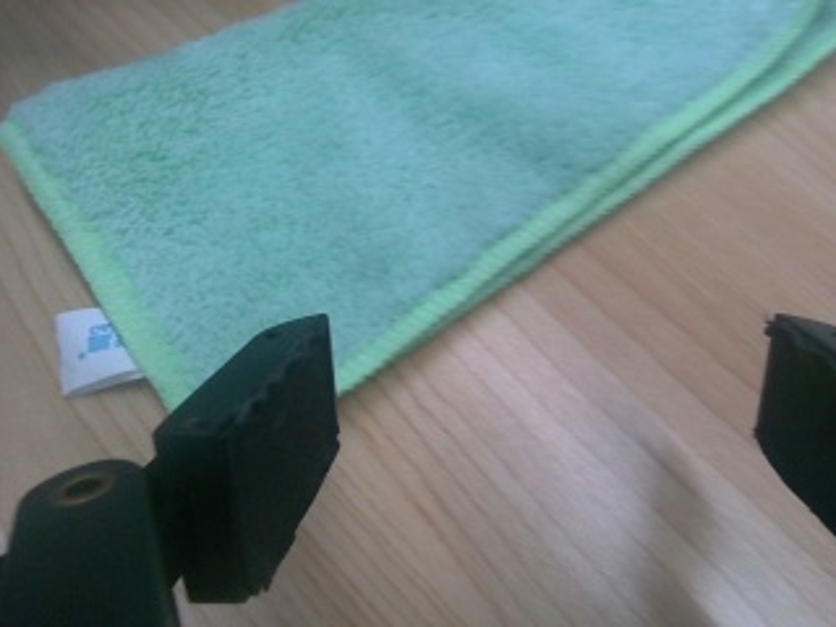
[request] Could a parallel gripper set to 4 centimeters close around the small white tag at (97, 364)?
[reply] yes
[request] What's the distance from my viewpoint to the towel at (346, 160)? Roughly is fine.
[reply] approximately 16 centimeters
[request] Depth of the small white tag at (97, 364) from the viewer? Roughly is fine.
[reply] approximately 14 centimeters
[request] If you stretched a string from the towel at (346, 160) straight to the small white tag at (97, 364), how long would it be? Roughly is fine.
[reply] approximately 8 centimeters
